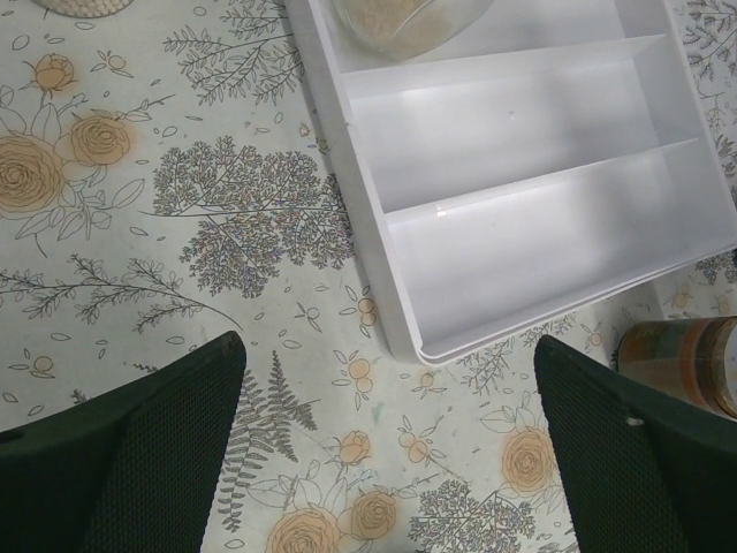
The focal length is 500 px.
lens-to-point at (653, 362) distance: 30.6 centimetres
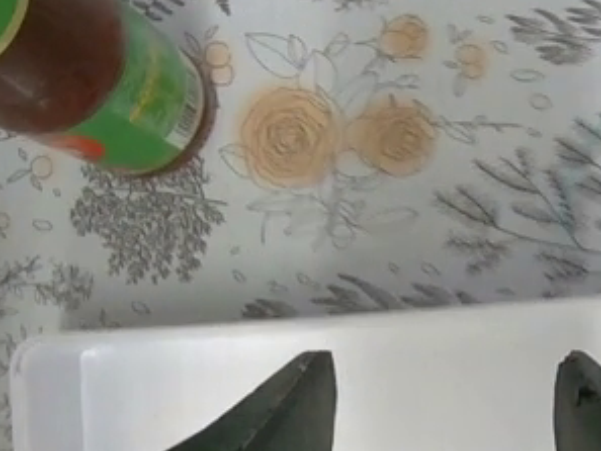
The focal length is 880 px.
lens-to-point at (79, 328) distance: 35.0 centimetres
